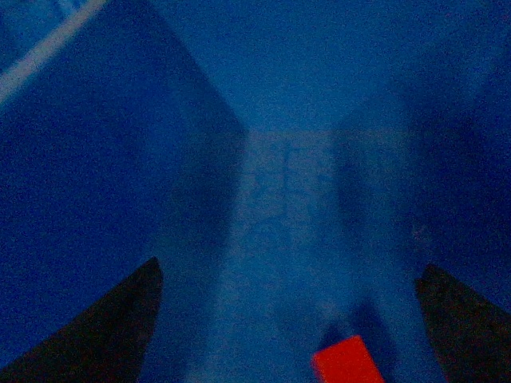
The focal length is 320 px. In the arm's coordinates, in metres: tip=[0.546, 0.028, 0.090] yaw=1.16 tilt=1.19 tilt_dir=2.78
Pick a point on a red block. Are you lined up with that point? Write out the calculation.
Red block: at (346, 362)
Spot straight below the gripper: (300, 369)
Error right in the image ≈ 0.026 m
Error up in the image ≈ -0.005 m (as if seen from straight overhead; perspective puts the point's pixel above the landing spot)
Image right, in the arm's axes = (cos(yaw), sin(yaw)) = (cos(1.16), sin(1.16)) = (0.399, 0.917)
Image up, in the arm's axes = (-sin(yaw), cos(yaw)) = (-0.917, 0.399)
Move = error right · image right + error up · image up = 0.026 · (0.399, 0.917) + (-0.005) · (-0.917, 0.399) = (0.015, 0.022) m
New position = tip + move = (0.546, 0.028) + (0.015, 0.022) = (0.561, 0.050) m
Distance to move = √(0.015² + 0.022²) = 0.027 m
Lined up (within 0.02 m)? 0.027 ≥ 0.02, so no
